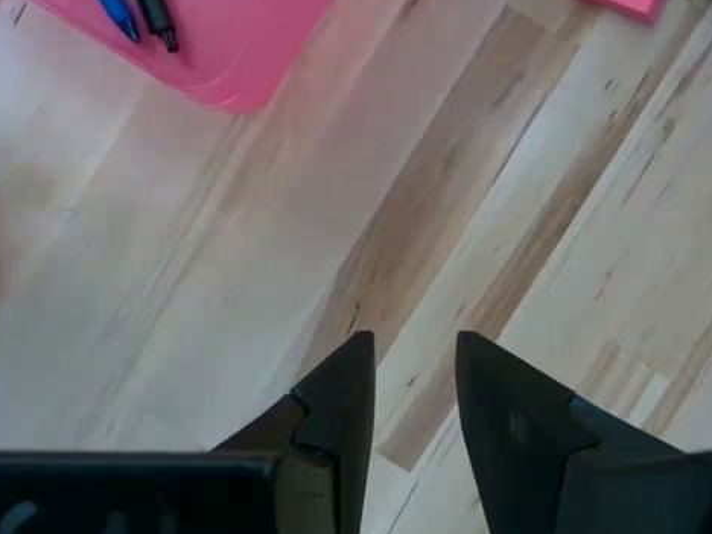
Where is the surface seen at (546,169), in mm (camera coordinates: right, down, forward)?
(98, -50, 248)

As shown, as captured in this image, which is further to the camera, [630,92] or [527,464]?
[630,92]

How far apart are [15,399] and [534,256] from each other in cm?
28.5

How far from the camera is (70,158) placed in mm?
264

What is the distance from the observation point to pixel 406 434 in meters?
0.26

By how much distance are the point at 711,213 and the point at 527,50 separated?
12.6 cm

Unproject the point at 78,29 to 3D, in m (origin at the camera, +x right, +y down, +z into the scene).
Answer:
(-0.144, -0.124, 0.262)

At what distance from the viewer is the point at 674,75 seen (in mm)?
243

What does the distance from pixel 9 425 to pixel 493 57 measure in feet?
1.05

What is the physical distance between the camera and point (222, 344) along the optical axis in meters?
0.26

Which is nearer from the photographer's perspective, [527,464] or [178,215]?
[527,464]

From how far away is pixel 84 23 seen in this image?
0.26m

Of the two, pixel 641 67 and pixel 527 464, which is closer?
pixel 527 464

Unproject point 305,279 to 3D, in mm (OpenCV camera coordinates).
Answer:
(-26, 6, 258)

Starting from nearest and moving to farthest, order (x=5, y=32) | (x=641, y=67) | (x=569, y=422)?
(x=569, y=422) < (x=641, y=67) < (x=5, y=32)

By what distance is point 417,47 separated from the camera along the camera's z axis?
0.824 ft

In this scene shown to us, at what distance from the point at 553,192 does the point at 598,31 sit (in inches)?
3.36

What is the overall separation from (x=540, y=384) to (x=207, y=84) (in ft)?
0.78

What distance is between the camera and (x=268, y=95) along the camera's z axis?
10.09 inches

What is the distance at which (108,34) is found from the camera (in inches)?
10.22

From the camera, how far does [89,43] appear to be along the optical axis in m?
0.26

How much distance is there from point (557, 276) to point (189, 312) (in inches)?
7.58

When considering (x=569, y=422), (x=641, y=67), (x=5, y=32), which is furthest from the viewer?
(x=5, y=32)
